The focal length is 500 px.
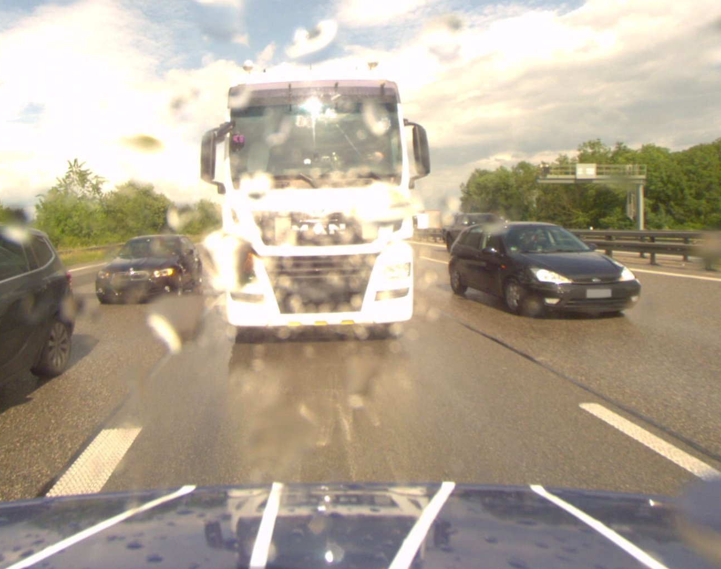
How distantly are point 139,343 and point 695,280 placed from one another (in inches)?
508

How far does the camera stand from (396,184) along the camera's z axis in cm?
636

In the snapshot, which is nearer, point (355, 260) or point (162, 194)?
point (355, 260)

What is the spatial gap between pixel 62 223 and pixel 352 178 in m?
34.4

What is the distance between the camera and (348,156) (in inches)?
327

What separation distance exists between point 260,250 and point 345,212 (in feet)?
4.26

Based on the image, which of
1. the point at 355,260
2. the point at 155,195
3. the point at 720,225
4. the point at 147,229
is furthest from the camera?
the point at 720,225

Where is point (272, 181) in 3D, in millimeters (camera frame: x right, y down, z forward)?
(-1325, -1492, 7088)

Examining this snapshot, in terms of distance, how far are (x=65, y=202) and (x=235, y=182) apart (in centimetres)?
3441

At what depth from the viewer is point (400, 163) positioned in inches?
256

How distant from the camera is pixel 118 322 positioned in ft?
28.6

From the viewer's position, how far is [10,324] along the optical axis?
4067 millimetres

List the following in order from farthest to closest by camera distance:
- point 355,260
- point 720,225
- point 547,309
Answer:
point 720,225, point 547,309, point 355,260

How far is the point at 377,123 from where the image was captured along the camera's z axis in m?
6.54

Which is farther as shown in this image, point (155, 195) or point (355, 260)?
point (155, 195)

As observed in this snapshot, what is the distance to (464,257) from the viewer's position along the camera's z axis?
34.1 feet

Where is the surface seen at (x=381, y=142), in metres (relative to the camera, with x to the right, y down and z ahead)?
(0.24, -2.12, 7.46)

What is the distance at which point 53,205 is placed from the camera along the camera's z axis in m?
32.9

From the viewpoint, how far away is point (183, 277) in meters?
10.8

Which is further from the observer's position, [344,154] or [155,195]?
[155,195]

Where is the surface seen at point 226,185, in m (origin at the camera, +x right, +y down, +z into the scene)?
(-1.69, -1.22, 5.95)

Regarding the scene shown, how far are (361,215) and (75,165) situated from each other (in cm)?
4851

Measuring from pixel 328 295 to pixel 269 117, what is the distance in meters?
2.39
